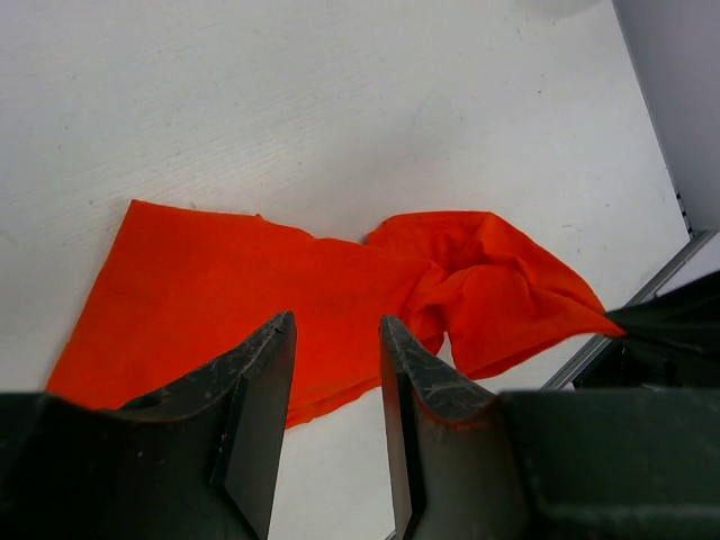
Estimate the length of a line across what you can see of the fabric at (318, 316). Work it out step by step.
Physical size ≈ 35.0 cm
Endpoints: (83, 309), (614, 325)
Size in pixels = √((614 - 83)² + (325 - 309)²) = 531 px
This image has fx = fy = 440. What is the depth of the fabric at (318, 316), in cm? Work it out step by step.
Distance from the camera = focal length · physical size / size in pixels = 440 · 35.0 / 531 = 29.0 cm
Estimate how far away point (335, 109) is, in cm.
39.9
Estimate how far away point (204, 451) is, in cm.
6.5
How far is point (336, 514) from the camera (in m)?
0.395
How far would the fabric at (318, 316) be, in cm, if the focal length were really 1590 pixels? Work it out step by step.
Distance from the camera = focal length · physical size / size in pixels = 1590 · 35.0 / 531 = 104.8 cm
